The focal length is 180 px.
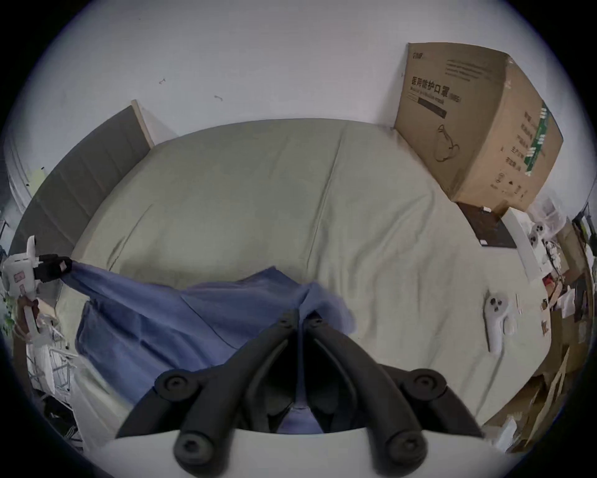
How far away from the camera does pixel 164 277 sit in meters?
0.278

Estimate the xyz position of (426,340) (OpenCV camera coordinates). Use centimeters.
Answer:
(20.3, 15.9, 20.1)

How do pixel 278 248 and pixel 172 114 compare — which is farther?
pixel 172 114

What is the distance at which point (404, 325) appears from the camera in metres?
0.221

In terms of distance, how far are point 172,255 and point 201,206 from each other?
14.0 centimetres

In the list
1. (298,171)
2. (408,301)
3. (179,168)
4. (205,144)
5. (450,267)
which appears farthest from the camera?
(205,144)

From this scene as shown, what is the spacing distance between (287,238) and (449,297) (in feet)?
1.078

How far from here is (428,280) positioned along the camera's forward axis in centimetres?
25.8

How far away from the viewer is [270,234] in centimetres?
32.9

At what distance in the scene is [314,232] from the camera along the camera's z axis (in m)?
0.328

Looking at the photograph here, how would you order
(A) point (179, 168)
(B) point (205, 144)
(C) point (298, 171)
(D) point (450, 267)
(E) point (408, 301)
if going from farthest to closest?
(B) point (205, 144) > (A) point (179, 168) > (C) point (298, 171) > (D) point (450, 267) > (E) point (408, 301)

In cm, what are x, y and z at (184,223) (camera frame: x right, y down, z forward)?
(-26.4, -3.6, 35.5)

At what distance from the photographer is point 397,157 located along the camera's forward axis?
504mm

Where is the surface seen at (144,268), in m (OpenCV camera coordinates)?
(-0.341, 0.063, 0.289)

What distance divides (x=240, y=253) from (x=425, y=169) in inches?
24.51

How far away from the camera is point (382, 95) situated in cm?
60.8

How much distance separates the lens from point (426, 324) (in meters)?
0.215

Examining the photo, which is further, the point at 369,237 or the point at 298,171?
the point at 298,171

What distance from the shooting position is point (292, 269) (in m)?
0.286

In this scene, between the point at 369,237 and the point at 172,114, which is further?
the point at 172,114

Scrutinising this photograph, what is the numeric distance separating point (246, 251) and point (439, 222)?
1.431 feet

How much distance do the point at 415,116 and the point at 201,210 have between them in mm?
861

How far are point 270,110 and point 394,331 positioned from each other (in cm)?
98.0
